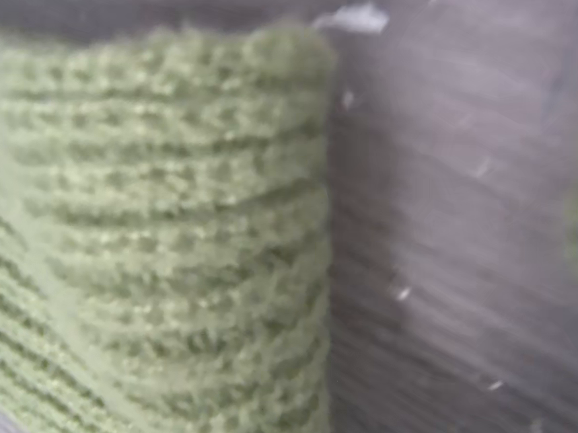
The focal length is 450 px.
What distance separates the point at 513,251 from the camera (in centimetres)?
8.6

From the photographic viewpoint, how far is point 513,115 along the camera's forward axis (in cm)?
8.4

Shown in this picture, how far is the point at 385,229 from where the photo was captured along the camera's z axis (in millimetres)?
96

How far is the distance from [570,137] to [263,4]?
0.065 m

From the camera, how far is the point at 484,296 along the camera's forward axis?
0.089 meters

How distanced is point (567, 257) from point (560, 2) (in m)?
0.041

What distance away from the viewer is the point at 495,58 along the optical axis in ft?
0.277

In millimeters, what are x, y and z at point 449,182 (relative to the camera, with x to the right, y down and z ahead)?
(31, -6, 90)

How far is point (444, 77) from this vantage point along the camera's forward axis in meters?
0.088

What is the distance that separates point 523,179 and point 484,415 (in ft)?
0.151

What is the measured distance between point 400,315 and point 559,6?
0.060 meters

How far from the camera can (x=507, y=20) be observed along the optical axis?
83mm

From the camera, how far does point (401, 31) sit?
9.0 cm

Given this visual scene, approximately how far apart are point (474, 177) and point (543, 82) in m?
0.018

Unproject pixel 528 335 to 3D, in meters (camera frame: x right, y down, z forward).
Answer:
(0.047, 0.022, 0.087)

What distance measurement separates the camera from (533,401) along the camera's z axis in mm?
88

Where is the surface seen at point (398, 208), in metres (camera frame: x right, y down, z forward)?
(0.022, -0.001, 0.094)
